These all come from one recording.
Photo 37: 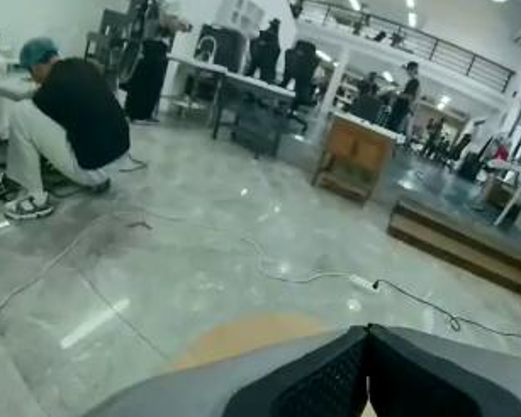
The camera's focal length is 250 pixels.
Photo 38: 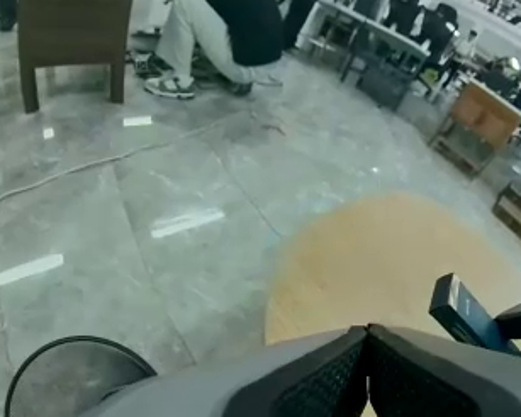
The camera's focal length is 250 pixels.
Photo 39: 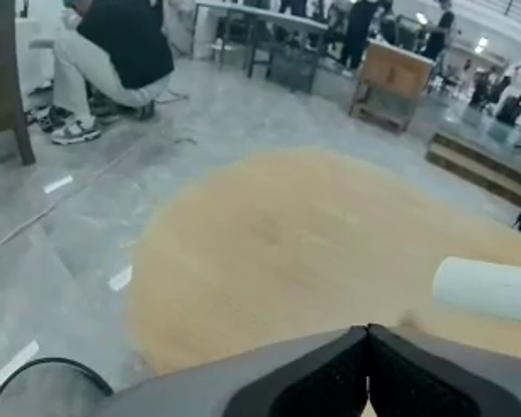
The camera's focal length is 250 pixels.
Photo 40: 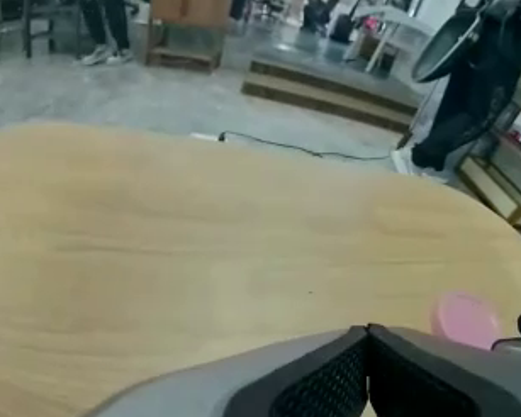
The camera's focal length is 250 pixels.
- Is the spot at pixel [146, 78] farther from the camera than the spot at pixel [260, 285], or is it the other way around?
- The spot at pixel [146, 78]
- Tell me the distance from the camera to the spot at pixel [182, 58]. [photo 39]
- 317 centimeters
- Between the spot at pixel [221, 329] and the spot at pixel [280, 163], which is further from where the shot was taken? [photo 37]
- The spot at pixel [280, 163]
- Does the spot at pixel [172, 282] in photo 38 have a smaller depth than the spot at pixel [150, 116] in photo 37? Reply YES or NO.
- YES
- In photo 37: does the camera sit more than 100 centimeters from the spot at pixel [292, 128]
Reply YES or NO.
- YES
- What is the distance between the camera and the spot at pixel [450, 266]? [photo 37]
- 161 centimeters
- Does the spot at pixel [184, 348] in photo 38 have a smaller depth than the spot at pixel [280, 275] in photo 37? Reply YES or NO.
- YES
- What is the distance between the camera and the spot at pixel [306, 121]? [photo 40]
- 166 centimeters
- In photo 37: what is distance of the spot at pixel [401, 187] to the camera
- 234 centimeters
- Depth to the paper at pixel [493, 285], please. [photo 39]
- 14 centimeters
